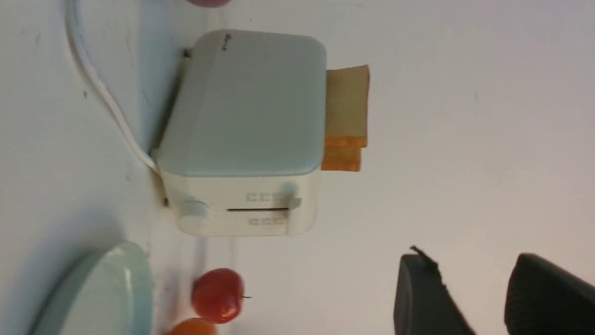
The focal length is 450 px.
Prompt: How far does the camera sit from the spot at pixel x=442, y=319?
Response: 8.8 centimeters from the camera.

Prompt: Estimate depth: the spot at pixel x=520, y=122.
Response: Roughly 74.0 centimeters from the viewpoint.

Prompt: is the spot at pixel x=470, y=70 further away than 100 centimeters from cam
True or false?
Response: false

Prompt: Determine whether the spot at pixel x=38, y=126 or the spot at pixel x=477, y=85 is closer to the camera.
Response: It looks like the spot at pixel x=38, y=126 is nearer.

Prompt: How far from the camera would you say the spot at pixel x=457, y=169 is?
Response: Close to 75.7 centimeters.

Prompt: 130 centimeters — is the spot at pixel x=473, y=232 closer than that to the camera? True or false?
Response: true

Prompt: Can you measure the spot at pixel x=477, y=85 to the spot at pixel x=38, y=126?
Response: I'd say 65.3 centimeters.

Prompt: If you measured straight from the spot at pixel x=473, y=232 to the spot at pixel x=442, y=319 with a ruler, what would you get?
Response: Around 74.3 centimeters.

